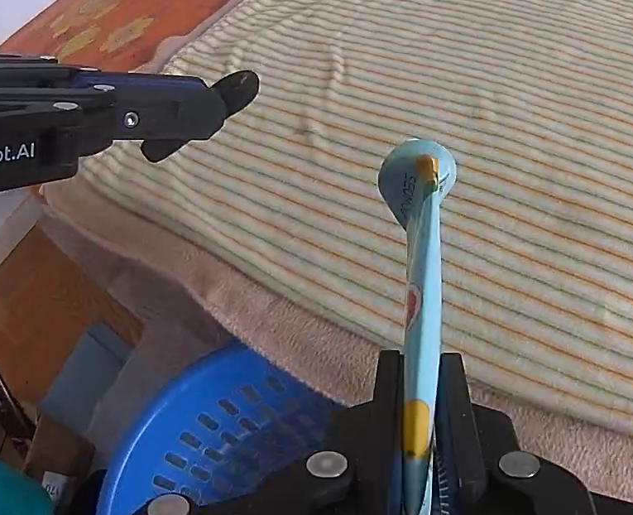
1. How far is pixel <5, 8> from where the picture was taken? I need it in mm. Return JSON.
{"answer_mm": 665}
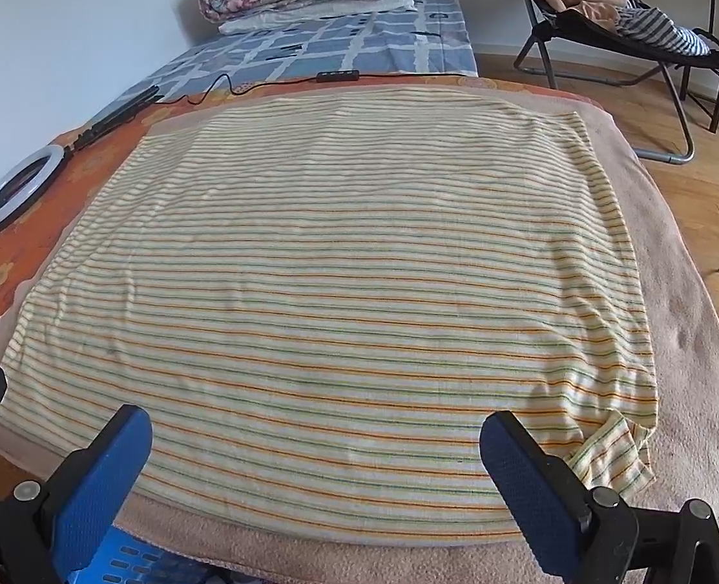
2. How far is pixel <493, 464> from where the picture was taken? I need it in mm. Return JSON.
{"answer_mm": 101}
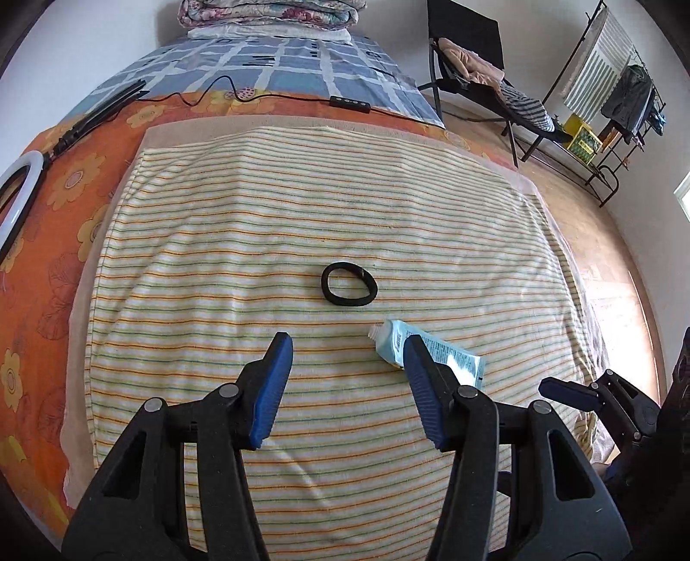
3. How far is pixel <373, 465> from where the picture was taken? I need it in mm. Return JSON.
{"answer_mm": 140}
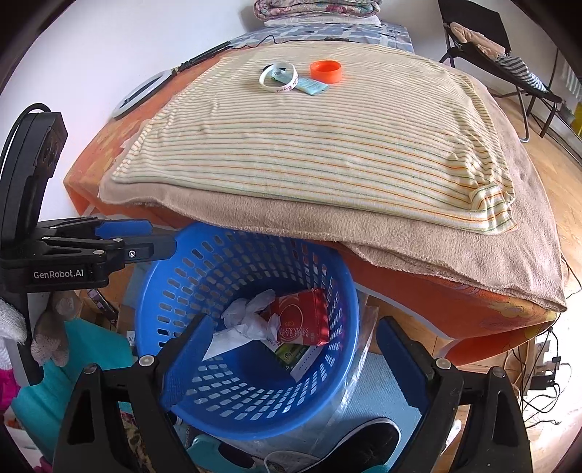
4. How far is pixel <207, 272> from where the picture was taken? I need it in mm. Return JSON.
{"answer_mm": 327}
